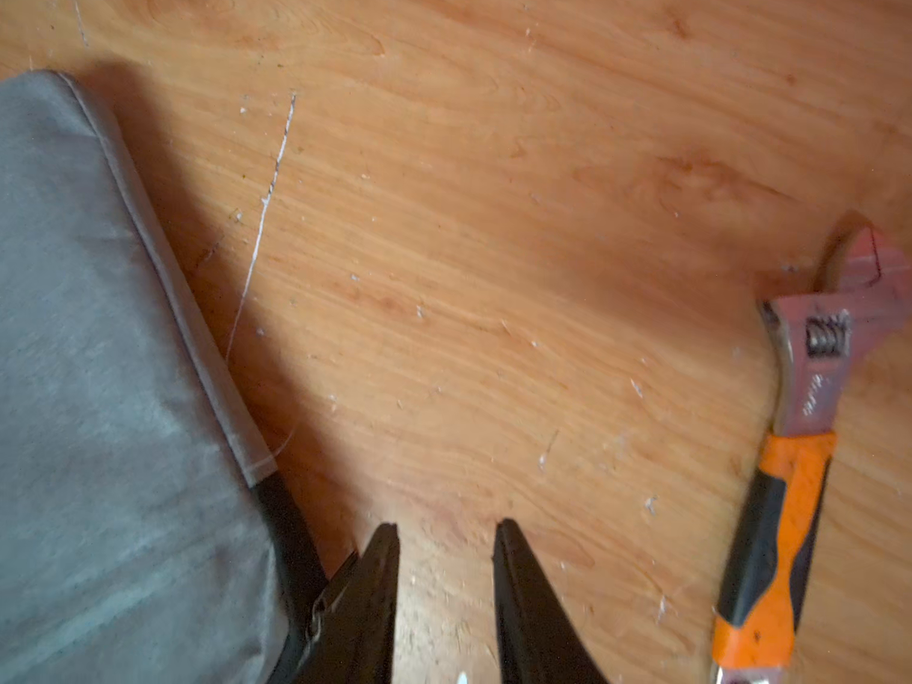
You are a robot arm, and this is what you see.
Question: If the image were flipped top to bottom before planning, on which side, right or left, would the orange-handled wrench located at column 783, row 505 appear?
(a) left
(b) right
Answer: (b)

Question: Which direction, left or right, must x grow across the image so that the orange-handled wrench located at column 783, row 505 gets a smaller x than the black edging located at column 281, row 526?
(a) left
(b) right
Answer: (a)

